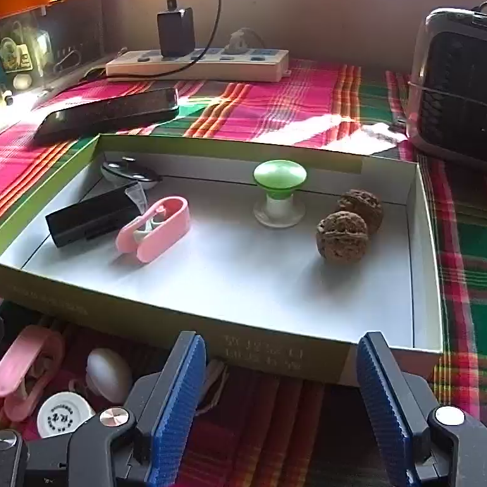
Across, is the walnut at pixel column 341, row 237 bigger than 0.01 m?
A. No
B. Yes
B
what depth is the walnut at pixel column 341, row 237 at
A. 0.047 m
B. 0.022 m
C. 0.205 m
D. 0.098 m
C
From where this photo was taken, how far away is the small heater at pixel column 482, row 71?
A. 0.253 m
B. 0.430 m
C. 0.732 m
A
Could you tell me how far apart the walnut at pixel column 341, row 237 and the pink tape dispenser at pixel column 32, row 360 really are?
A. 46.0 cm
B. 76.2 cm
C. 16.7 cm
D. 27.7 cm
C
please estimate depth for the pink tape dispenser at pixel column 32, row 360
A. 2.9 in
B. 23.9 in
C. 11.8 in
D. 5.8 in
D
